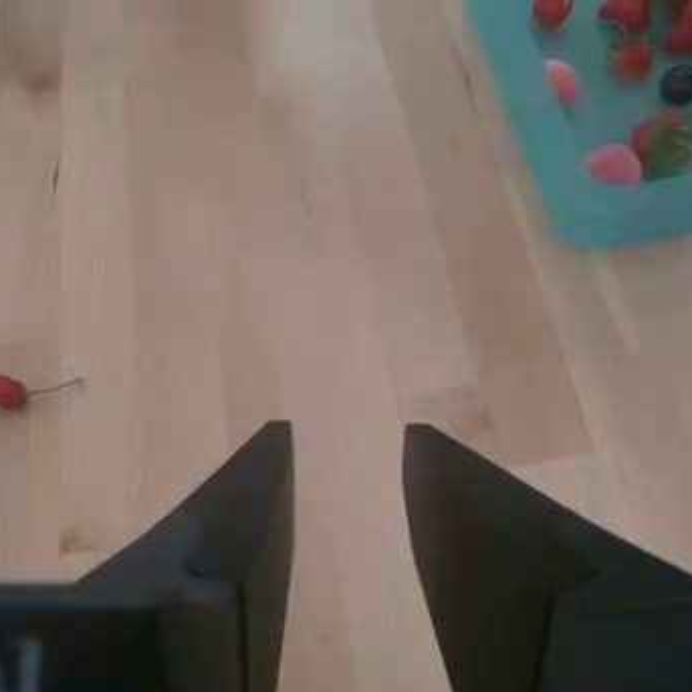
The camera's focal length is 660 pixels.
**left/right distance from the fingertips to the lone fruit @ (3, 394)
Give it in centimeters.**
16.2 centimeters to the left.

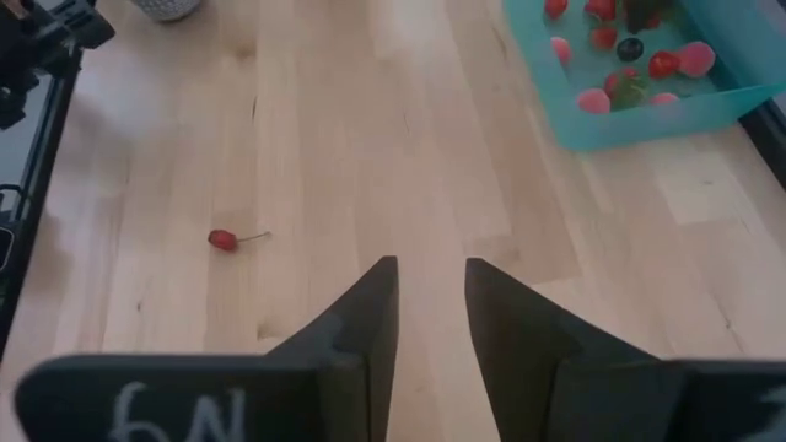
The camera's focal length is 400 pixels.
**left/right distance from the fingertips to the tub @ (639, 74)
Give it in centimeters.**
24.7 centimeters to the right.

